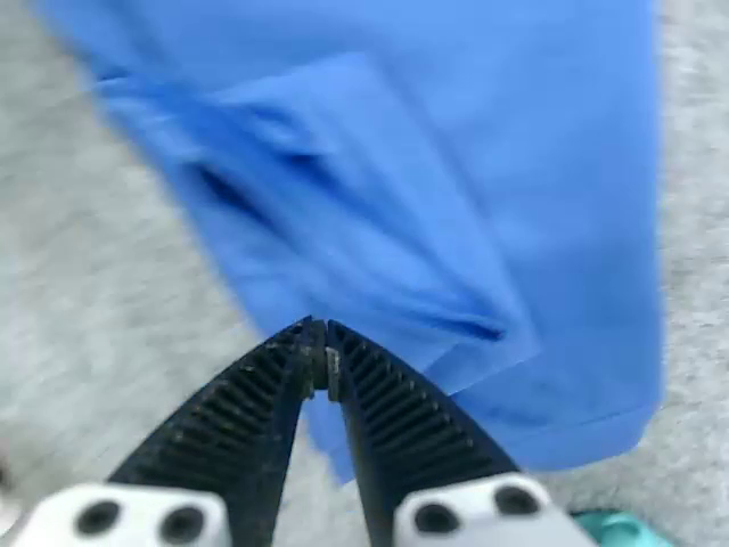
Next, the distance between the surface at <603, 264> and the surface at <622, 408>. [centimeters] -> about 5.5 centimeters
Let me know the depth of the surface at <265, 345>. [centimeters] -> about 12.0 centimeters
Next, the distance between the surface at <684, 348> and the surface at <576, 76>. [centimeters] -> about 10.6 centimeters
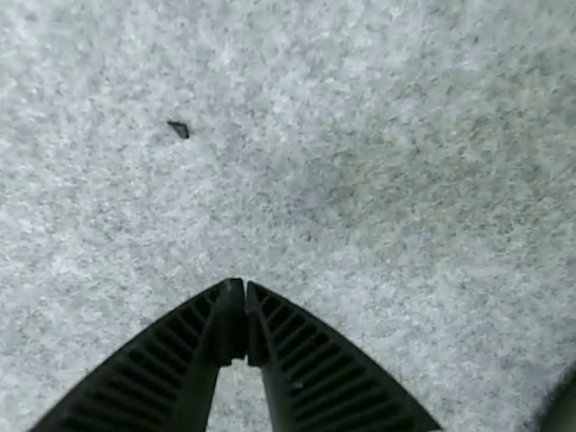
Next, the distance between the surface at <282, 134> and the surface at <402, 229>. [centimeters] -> about 4.8 centimeters
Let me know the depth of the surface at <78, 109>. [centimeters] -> about 13.9 centimeters
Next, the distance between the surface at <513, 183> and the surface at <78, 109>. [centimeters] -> about 12.2 centimeters
